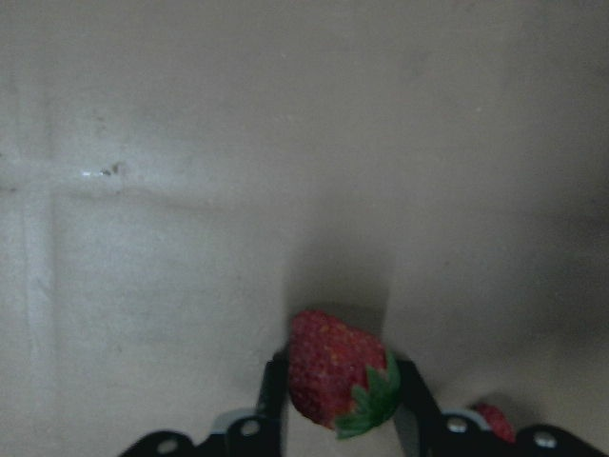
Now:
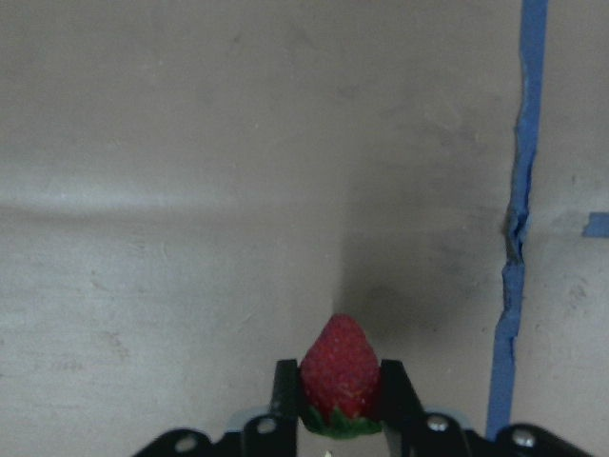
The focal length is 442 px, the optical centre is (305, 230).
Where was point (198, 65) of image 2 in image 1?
[409, 16]
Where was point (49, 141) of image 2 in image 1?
[194, 106]
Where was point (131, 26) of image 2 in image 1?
out of view
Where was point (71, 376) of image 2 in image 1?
[198, 392]
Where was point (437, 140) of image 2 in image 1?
out of view
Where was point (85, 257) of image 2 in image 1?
[227, 258]
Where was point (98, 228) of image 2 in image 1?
[248, 223]
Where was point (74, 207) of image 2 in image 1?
[220, 195]
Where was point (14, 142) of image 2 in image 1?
[148, 104]
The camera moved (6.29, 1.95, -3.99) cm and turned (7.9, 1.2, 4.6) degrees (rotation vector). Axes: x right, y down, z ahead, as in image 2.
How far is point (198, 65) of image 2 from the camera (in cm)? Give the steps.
Match in image 1: (409, 16)
Lens distortion: small
Corrected for the turn = (409, 16) rotated by (-7.9, -1.2, -4.6) degrees = (380, 81)
Disparity in x = 380 − 198 = 182 px
Pixels from centre = 380 − 305 = 75 px
Depth = (focal length × move right − pixels from centre × move ahead) / disparity = (442 × 6.29 − 75 × (-3.99)) / 182 = (2780.18 − (-299.25)) / 182 = 3079.43 / 182 = 16.9 cm
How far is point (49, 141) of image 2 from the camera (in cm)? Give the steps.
Match in image 1: (194, 106)
Lens distortion: small
Corrected for the turn = (194, 106) rotated by (-7.9, -1.2, -4.6) degrees = (180, 178)
Disparity in x = 180 − 49 = 131 px
Pixels from centre = 180 − 305 = -125 px
Depth = (focal length × move right − pixels from centre × move ahead) / disparity = (442 × 6.29 − (-125) × (-3.99)) / 131 = (2780.18 − 498.75) / 131 = 2281.43 / 131 = 17.4 cm
